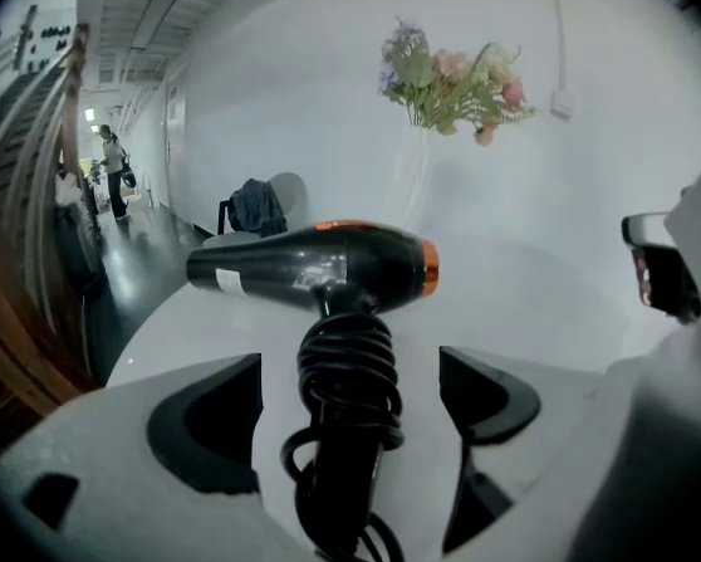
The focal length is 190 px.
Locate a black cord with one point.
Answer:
(346, 366)

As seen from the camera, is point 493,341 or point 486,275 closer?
point 493,341

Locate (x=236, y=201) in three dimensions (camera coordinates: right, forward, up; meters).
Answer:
(-0.681, 0.967, 0.466)

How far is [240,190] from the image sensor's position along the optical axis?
3.121ft

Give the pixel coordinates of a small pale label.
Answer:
(230,279)

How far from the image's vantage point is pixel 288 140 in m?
0.881

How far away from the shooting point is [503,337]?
0.191 m

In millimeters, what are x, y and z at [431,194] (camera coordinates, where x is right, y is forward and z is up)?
(344, 716, 360)

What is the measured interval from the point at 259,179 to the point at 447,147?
45.03 inches

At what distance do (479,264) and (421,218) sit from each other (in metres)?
0.493

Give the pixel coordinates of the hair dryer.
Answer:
(315, 274)

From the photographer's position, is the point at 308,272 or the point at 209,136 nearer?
the point at 308,272

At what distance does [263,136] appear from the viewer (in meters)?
0.935

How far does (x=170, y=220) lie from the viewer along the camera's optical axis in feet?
6.790

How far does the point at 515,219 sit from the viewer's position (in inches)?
23.28

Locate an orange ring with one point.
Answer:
(431, 269)

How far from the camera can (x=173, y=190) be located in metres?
1.920

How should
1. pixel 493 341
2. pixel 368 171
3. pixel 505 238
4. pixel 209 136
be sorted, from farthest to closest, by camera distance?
pixel 209 136
pixel 368 171
pixel 505 238
pixel 493 341

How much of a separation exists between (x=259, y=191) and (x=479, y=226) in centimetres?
114.0

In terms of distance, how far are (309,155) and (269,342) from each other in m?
1.032

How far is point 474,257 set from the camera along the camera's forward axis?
0.393 m
